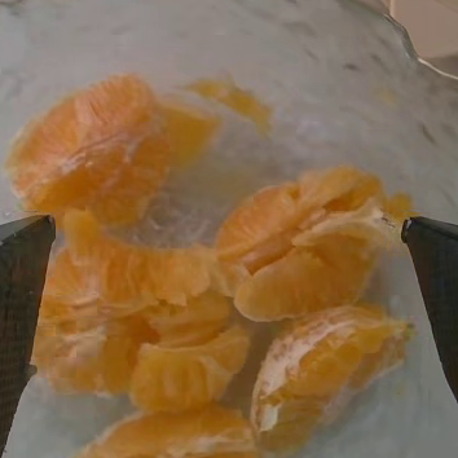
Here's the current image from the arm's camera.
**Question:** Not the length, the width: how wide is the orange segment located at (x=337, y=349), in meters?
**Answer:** 0.027 meters

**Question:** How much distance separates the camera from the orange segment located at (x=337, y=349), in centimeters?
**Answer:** 14.0 centimeters

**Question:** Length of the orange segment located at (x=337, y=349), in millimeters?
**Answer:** 48 millimeters

